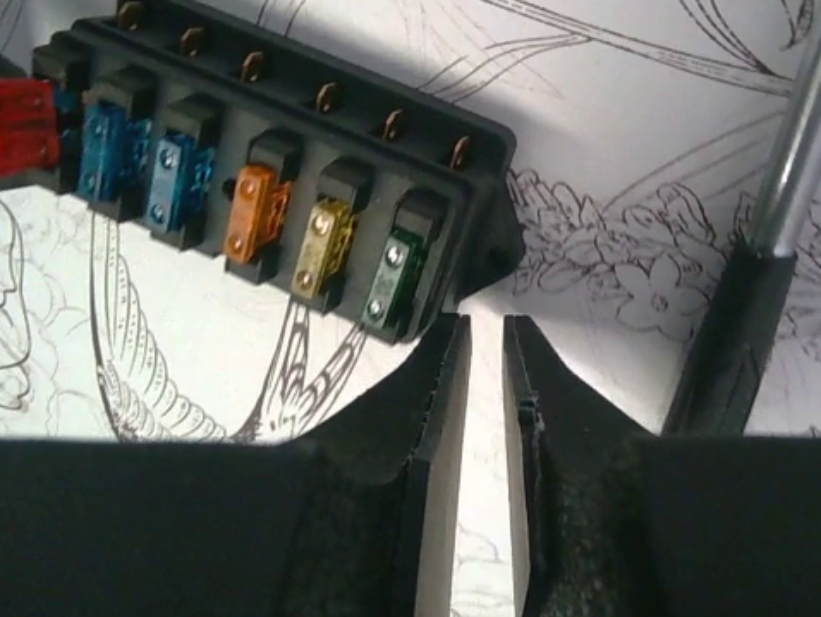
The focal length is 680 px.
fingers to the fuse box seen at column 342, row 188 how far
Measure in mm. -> 44 millimetres
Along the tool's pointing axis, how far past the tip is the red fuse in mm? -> 20 millimetres
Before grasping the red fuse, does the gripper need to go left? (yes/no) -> yes
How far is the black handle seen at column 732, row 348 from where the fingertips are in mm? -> 55 millimetres
